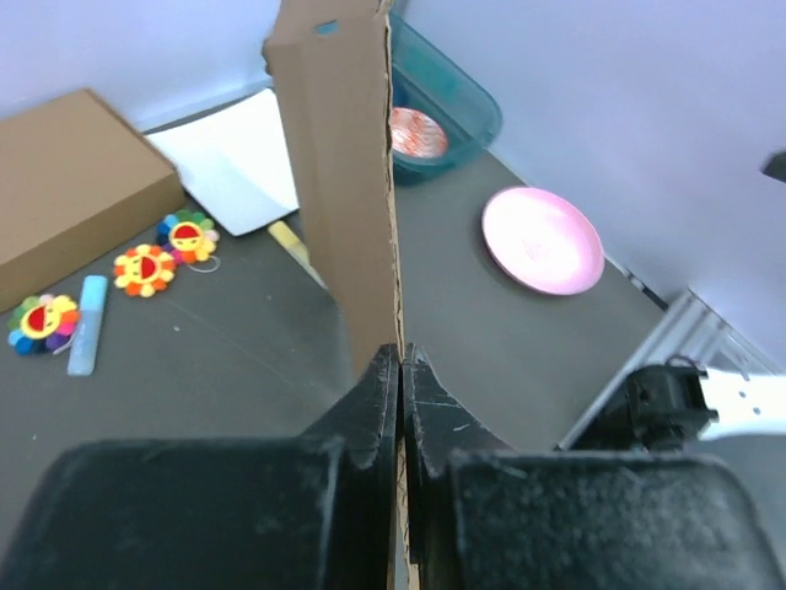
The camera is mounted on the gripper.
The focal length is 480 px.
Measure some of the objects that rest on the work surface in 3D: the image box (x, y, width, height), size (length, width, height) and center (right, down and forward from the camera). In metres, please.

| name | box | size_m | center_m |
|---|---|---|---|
| colorful flower toy | [9, 294, 71, 61] | [0.067, 0.065, 0.017] | [-0.379, 0.032, 0.522] |
| colorful flower toy | [156, 210, 63, 54] | [0.070, 0.064, 0.017] | [-0.259, -0.075, 0.612] |

